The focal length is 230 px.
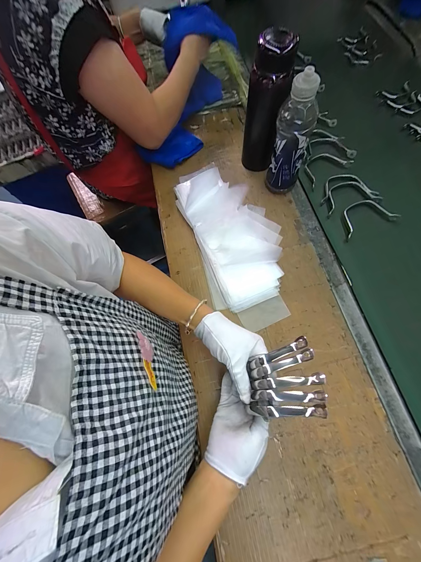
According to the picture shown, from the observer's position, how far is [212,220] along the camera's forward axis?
481 mm

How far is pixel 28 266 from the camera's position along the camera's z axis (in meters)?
0.200

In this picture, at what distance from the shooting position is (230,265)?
1.493ft

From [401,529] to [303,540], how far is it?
0.142 metres

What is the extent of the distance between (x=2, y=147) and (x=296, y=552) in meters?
1.682

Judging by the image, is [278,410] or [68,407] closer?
[68,407]

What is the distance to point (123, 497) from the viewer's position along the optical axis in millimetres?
179

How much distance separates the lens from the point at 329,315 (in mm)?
442

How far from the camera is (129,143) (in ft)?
1.805

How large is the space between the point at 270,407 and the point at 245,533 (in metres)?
0.216

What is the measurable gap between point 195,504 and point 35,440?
249 millimetres

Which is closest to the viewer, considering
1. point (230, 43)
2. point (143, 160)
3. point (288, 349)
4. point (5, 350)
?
point (5, 350)

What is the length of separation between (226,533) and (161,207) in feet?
2.030

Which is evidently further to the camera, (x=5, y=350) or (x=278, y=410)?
(x=278, y=410)

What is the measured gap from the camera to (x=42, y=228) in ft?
0.715

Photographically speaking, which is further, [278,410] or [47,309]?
[278,410]

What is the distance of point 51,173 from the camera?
103.6cm

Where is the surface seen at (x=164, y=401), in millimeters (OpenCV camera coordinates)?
(-53, 139, 263)

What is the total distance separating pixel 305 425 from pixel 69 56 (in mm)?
797

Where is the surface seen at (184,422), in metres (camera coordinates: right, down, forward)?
(-0.033, 0.176, 0.284)

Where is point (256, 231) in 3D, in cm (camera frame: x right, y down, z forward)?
(9.3, -10.0, 46.0)

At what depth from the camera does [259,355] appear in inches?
12.56

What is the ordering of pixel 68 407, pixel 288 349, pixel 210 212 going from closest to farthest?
pixel 68 407, pixel 288 349, pixel 210 212
